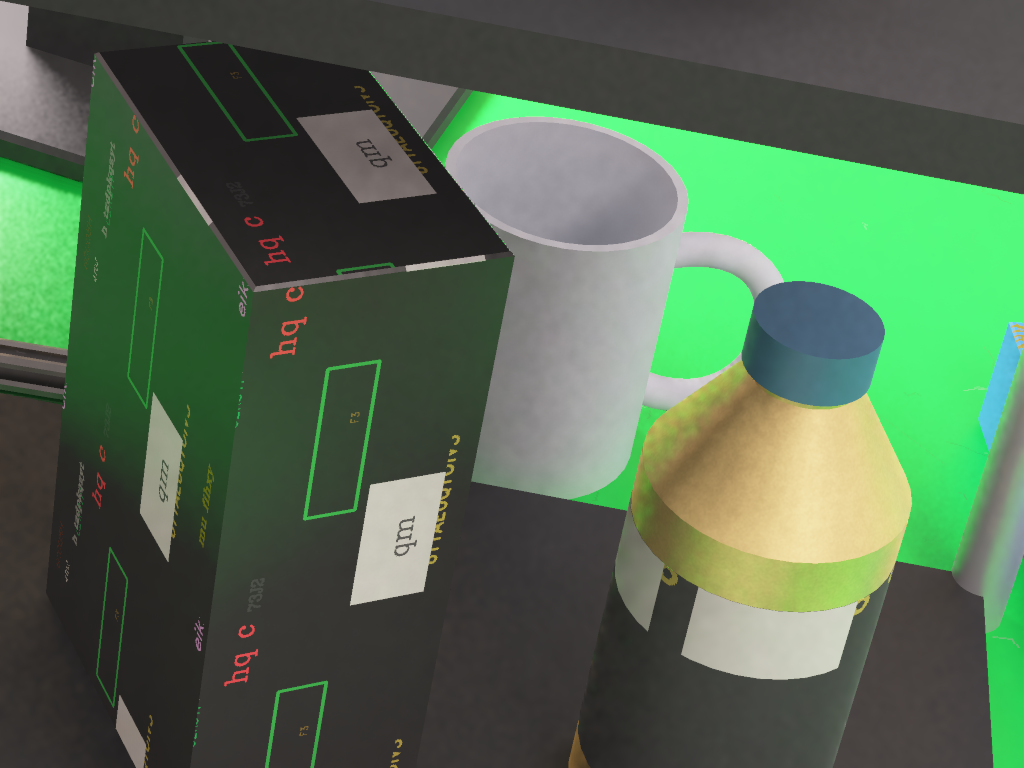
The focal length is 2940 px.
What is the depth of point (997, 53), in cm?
51.4
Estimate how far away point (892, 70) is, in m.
0.502
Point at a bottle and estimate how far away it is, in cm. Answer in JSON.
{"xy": [752, 554], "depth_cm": 65.6}
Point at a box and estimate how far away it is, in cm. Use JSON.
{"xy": [266, 409], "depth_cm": 62.1}
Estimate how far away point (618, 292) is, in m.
0.808
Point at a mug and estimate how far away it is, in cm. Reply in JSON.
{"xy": [581, 295], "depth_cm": 80.5}
